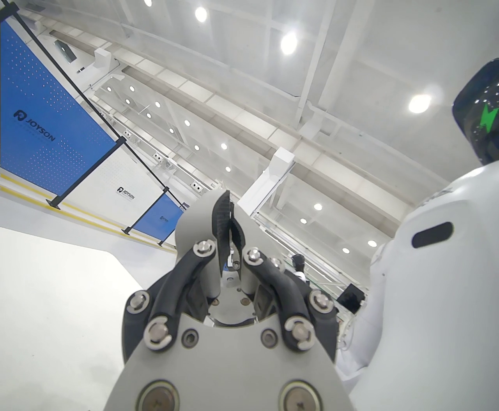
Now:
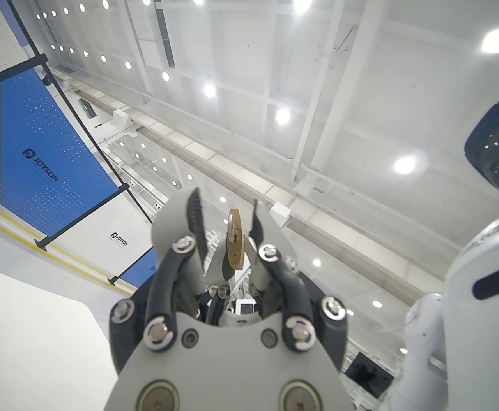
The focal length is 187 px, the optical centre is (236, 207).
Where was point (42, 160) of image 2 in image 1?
[35, 121]
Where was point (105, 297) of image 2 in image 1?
[122, 245]
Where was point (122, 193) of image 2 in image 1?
[121, 147]
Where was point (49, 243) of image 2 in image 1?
[61, 202]
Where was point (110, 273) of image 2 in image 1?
[123, 224]
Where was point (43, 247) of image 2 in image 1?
[56, 206]
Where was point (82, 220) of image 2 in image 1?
[86, 177]
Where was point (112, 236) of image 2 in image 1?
[118, 190]
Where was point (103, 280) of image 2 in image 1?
[117, 231]
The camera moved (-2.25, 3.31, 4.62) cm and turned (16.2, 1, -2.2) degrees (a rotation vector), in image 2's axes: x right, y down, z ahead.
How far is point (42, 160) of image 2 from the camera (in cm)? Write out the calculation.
In image 1: (35, 121)
Lens distortion: too large to triangulate
Estimated depth ≈ 159.3 cm
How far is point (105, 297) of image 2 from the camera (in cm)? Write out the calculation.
In image 1: (122, 245)
Lens distortion: too large to triangulate
Estimated depth ≈ 239.6 cm
